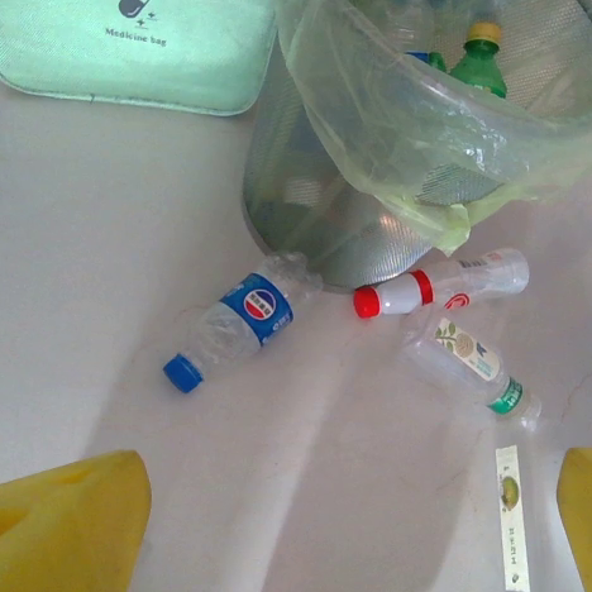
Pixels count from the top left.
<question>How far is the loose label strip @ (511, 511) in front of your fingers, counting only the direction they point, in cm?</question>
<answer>The loose label strip @ (511, 511) is 25.9 centimeters ahead.</answer>
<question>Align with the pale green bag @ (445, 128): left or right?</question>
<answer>The answer is right.</answer>
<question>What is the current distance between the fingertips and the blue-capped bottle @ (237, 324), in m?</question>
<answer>My estimate: 0.332 meters.</answer>
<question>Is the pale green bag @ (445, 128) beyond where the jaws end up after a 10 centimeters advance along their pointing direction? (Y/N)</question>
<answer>Y</answer>
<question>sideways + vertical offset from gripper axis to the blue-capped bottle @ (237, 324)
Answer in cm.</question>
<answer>Aligning the claw with the blue-capped bottle @ (237, 324) in the tool frame takes 9.3 centimeters to the left and 13.3 centimeters down.</answer>
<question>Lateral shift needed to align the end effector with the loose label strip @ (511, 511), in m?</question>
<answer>Approximately 0.153 meters to the right.</answer>
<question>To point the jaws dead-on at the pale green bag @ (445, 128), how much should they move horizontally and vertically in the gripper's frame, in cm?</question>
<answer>The alignment correction needed for the pale green bag @ (445, 128) in the gripper's own frame is 5.4 centimeters to the right and 3.3 centimeters up.</answer>
